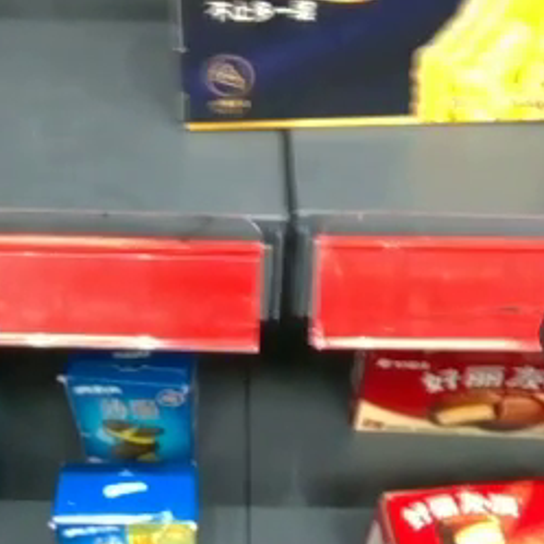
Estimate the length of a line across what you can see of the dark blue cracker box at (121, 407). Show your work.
Physical size ≈ 9.4 cm
Edges: (73, 407), (193, 407)
Size in pixels = 193 - 73 = 120 px
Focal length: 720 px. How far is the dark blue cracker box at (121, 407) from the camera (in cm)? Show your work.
Distance from the camera = focal length · physical size / size in pixels = 720 · 9.4 / 120 = 56.4 cm
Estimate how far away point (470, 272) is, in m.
0.236
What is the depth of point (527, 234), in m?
0.237
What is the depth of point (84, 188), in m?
0.251
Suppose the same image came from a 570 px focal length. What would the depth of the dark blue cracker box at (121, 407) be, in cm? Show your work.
Distance from the camera = focal length · physical size / size in pixels = 570 · 9.4 / 120 = 44.6 cm
